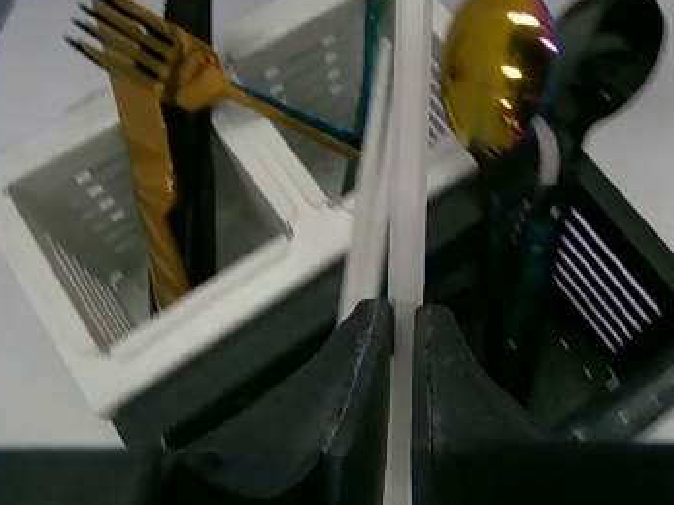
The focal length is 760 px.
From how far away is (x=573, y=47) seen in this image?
22.6cm

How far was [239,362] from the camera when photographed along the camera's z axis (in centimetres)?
25.5

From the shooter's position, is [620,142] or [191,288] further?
[620,142]

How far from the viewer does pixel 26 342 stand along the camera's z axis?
40.1 cm

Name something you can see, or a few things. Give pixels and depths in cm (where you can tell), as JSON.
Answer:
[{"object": "gold knife", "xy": [131, 86], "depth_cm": 27.2}, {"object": "gold spoon", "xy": [500, 67], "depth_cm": 23.6}, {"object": "containers", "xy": [208, 309], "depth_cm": 26.1}, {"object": "slim white utensil", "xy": [408, 47]}]

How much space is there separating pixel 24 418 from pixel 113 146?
16.2cm

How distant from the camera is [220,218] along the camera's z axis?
0.318 meters

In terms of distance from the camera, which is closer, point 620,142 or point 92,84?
point 620,142

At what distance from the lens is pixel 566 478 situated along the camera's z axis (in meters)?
0.032

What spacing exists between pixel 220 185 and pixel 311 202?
5.5cm

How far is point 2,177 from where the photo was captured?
28.6 centimetres

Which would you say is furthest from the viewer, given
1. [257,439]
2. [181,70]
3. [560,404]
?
[560,404]

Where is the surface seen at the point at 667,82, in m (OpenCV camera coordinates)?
(0.195, -0.101, 0.426)

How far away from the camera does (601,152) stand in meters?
0.413

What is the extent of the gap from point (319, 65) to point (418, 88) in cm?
20.0

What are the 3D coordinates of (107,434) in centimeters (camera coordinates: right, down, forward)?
(-10.8, 8.7, 38.1)

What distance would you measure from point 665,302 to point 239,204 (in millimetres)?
167

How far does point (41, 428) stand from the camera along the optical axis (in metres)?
0.385
